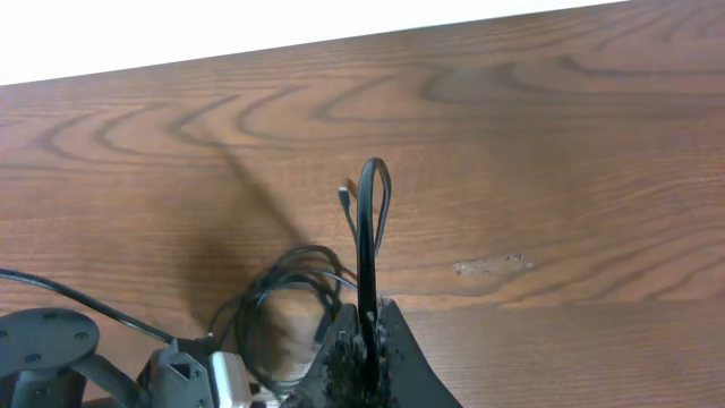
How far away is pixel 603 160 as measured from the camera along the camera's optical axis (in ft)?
1.333

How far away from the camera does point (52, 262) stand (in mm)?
468

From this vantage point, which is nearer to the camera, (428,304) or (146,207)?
(428,304)

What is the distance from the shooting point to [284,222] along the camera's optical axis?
439mm

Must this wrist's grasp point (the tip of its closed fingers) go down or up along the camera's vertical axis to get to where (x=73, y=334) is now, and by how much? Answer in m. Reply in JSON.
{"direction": "down", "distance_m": 0.050}

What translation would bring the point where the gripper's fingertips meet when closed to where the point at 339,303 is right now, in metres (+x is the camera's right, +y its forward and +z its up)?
(-0.022, 0.315, -0.077)

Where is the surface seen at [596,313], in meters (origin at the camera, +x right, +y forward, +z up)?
(0.243, 0.374, -0.114)

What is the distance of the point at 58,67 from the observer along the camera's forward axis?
516 mm

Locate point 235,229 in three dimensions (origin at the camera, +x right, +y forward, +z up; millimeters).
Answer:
(-150, 445, -33)

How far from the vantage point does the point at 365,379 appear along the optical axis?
0.253ft

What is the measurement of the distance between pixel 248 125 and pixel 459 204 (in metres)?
0.281

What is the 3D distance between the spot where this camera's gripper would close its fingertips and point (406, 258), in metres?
0.321

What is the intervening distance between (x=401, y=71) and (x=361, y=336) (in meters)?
0.429

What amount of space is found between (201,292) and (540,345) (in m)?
0.380

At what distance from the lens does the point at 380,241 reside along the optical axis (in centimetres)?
41.6

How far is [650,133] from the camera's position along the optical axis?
0.406 m

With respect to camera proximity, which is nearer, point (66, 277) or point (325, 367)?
point (325, 367)

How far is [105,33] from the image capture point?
45.6 centimetres

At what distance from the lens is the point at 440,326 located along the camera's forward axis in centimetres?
39.1

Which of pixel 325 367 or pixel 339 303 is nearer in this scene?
pixel 325 367

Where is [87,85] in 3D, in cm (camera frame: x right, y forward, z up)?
(-39.0, 52.3, 16.8)

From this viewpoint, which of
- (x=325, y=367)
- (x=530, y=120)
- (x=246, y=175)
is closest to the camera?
(x=325, y=367)

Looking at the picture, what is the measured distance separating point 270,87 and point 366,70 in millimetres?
128

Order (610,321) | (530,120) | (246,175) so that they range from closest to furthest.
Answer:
(610,321) < (530,120) < (246,175)

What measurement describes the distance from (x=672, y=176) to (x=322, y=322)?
0.412 meters

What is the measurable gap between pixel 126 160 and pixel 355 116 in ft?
1.022

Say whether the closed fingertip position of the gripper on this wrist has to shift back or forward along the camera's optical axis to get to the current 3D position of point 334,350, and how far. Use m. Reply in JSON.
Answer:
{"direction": "back", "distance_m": 0.026}
